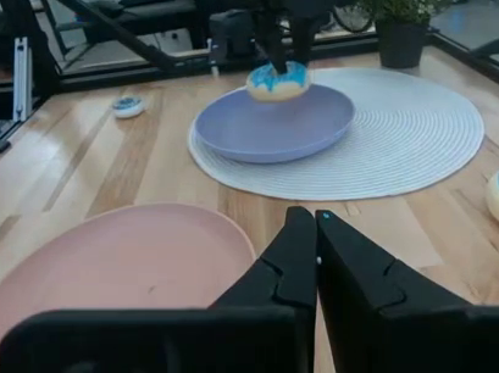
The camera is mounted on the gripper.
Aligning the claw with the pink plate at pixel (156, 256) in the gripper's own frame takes 10.9 centimeters to the left and 13.6 centimeters down.
